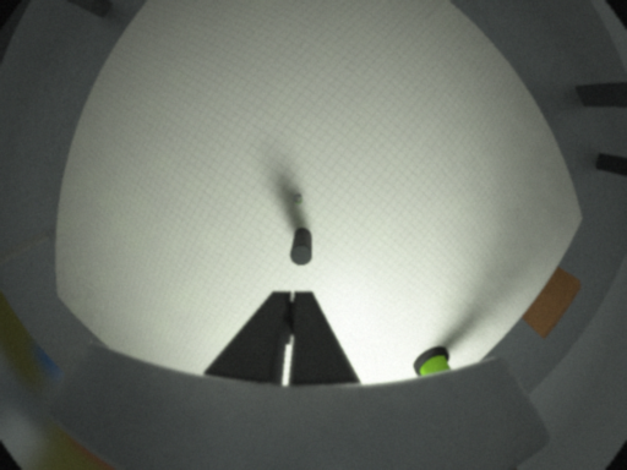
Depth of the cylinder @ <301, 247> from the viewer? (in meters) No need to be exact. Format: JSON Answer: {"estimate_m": 0.27}
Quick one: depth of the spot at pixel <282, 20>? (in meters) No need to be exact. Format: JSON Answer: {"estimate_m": 0.23}
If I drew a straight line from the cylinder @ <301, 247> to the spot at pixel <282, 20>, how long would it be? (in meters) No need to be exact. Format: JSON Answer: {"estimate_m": 0.33}
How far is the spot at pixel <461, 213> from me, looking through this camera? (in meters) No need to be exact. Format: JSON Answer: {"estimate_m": 0.33}
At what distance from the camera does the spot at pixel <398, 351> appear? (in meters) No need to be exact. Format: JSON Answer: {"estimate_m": 0.42}
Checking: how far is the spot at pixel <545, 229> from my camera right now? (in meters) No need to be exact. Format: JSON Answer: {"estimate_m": 0.34}
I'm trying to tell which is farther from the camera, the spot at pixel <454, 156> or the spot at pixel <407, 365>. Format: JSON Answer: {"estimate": "spot at pixel <407, 365>"}
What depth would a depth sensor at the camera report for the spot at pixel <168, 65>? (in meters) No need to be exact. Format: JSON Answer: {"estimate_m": 0.25}
